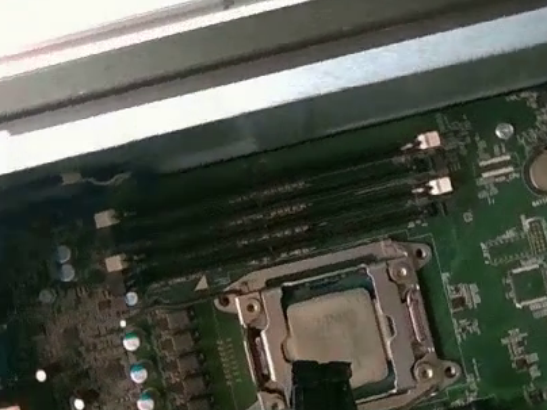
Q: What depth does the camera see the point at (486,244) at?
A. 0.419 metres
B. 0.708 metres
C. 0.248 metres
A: C
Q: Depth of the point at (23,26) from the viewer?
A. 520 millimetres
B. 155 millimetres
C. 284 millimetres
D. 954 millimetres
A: C
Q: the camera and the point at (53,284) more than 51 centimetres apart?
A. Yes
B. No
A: B
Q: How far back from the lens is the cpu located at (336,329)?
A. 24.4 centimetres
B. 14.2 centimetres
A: A
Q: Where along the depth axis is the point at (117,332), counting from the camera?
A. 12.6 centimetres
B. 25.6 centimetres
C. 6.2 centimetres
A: B
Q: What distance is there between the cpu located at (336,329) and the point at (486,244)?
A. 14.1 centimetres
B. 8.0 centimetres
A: B
